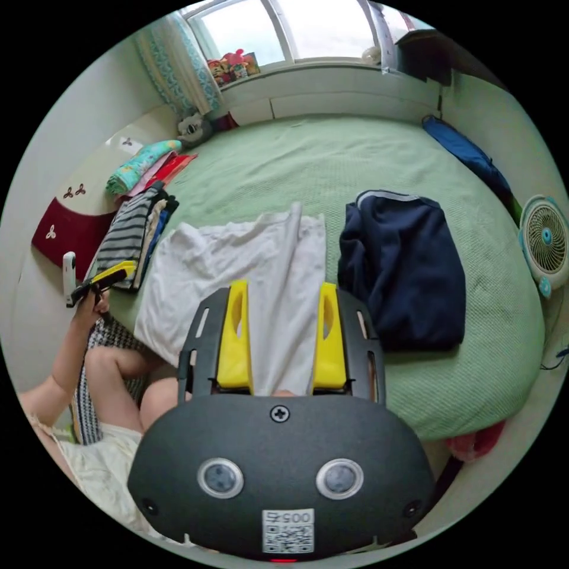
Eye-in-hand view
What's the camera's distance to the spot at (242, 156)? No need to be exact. 61cm
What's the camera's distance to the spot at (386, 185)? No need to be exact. 34cm
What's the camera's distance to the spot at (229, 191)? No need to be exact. 47cm
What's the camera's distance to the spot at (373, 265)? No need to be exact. 21cm
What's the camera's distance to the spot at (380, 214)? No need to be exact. 23cm
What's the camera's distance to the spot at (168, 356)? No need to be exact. 30cm
